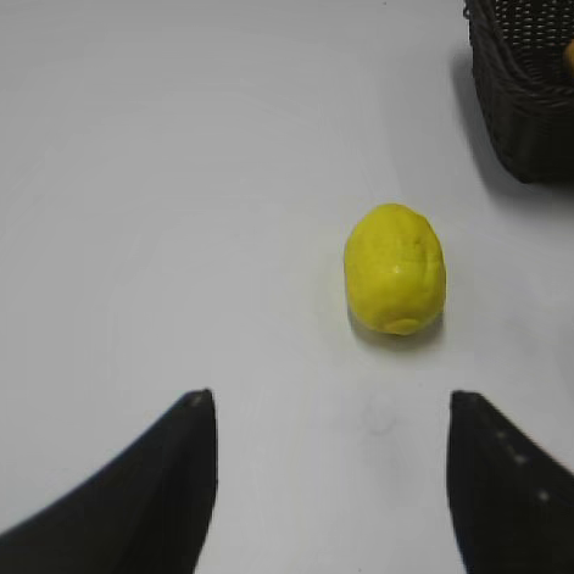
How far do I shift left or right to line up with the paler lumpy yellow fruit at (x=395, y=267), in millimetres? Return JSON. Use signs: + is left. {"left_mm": -33}
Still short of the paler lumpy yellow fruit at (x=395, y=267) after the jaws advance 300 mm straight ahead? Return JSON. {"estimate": false}
